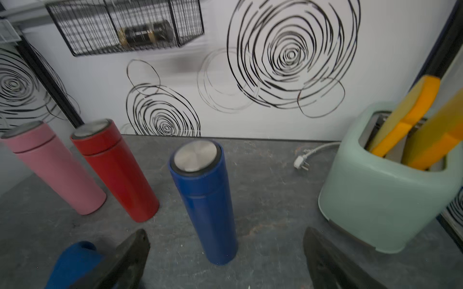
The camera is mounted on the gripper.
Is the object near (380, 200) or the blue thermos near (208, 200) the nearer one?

The blue thermos is in front.

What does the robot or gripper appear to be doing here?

Probably reaching for a bottle

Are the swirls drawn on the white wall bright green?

No, they're mostly black.

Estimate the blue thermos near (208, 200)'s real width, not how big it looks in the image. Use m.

0.057 m or so.

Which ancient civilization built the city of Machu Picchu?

The Inca civilization built Machu Picchu.

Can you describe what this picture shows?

A gripper's view of a gray countertop with several colored cylindrical bottles, a pale green container holding yellow items, and a white wall with black swirl patterns.

